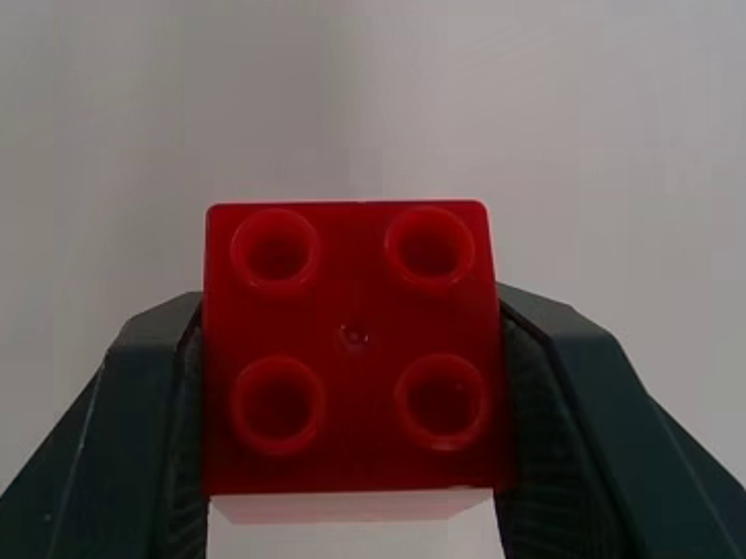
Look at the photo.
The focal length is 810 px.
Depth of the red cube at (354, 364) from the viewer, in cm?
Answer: That's 8 centimetres.
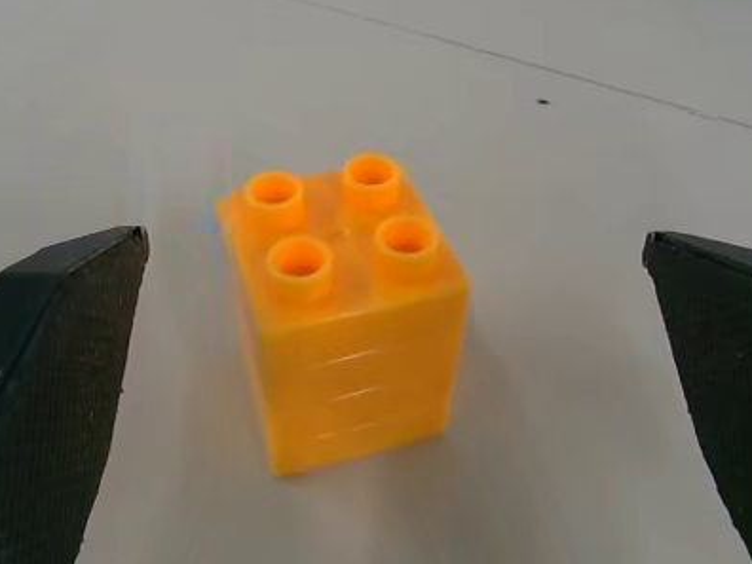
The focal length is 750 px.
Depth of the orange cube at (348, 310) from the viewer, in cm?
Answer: That's 11 centimetres.
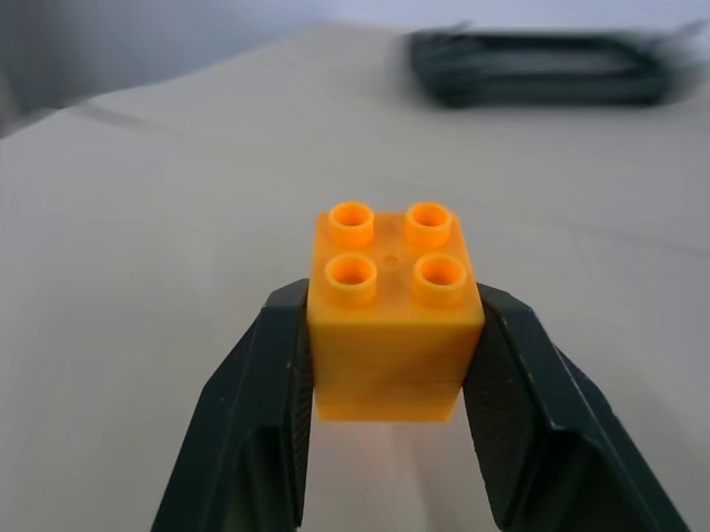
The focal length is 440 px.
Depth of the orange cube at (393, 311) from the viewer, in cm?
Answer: That's 8 centimetres.
